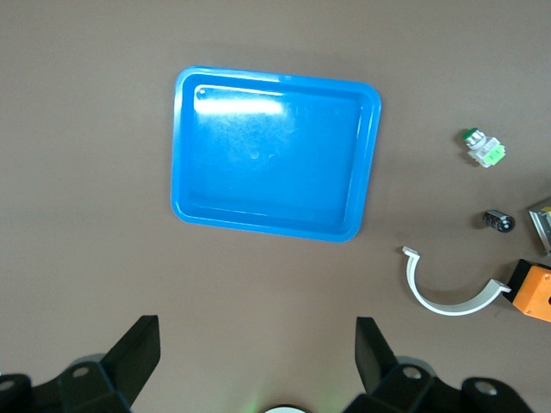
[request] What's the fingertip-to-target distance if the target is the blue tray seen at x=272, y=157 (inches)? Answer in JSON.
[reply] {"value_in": 17.4}
